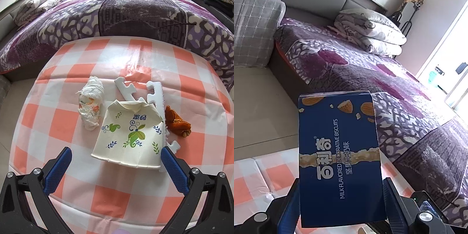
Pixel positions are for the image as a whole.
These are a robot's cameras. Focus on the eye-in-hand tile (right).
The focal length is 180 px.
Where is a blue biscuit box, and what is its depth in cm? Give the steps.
Pixel: (339, 161)
Edge pixels: (298, 162), (379, 155)
Apparent size = √((379 - 298)² + (162 - 155)²) = 81 px
True size ≈ 5.3 cm
Depth = focal length · true size / apparent size = 180 · 5.3 / 81 = 11.8 cm
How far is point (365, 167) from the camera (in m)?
0.115
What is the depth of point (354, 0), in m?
1.573
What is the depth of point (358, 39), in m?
1.507
